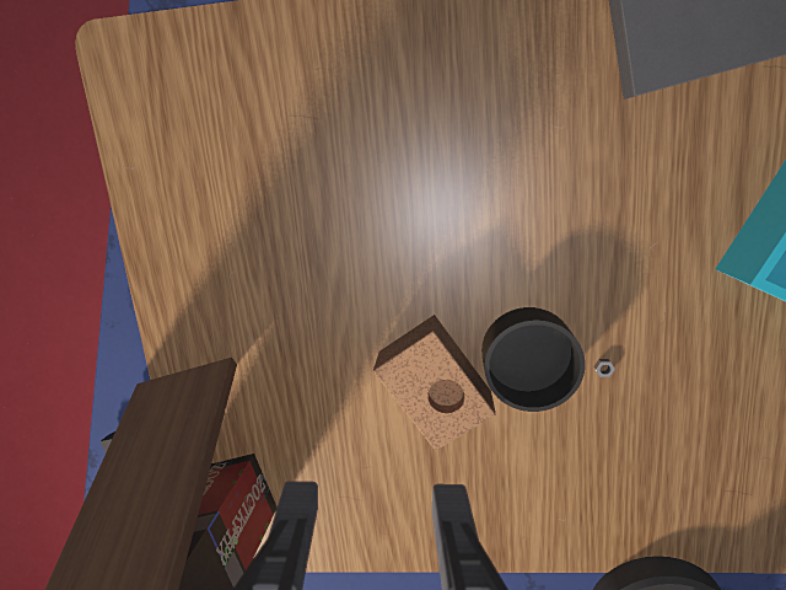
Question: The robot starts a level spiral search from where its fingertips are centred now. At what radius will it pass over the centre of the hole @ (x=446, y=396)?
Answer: About 0.052 m.

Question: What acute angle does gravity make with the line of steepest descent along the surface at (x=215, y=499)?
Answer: About 0 deg.

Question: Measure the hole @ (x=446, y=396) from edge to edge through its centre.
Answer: About 0.021 m.

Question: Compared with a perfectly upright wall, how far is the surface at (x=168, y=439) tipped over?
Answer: About 25 deg.

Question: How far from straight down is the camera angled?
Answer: About 16 deg.

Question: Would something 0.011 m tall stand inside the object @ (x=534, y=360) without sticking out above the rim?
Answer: Yes.

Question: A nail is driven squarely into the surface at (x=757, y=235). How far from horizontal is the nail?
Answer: About 0 deg.

